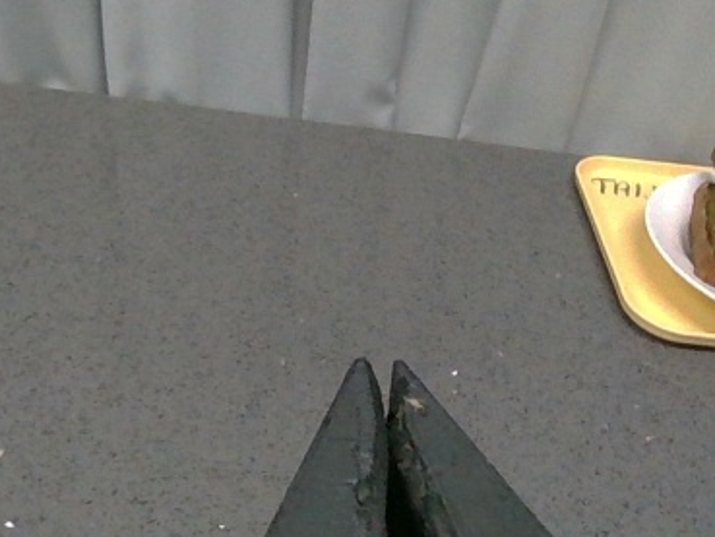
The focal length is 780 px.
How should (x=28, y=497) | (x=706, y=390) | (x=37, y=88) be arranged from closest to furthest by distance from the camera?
(x=28, y=497), (x=706, y=390), (x=37, y=88)

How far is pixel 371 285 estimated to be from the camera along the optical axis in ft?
1.702

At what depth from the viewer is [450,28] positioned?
643 mm

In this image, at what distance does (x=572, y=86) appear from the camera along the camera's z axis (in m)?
0.660

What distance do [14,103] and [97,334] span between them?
1.100ft

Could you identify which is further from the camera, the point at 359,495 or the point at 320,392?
the point at 320,392

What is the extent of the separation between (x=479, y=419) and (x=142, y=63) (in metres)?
0.451

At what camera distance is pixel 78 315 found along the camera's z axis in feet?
1.511

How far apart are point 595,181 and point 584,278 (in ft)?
0.431

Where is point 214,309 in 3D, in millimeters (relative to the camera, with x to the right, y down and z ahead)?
(-90, 25, 479)

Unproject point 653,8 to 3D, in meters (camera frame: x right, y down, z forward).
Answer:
(0.233, -0.205, 0.621)

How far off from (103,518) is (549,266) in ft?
1.145

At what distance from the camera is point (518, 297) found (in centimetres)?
52.7

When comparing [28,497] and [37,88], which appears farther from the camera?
[37,88]

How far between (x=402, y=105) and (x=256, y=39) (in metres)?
0.140

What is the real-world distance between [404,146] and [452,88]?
6.5 cm

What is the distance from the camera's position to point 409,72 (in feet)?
2.198

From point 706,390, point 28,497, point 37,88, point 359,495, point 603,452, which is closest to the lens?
point 359,495

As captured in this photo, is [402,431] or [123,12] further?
[123,12]

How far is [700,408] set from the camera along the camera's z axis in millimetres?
464

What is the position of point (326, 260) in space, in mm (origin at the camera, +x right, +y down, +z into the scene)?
(-22, -6, 535)

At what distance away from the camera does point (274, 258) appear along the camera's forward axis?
53.0 cm

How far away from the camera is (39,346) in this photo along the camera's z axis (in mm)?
435
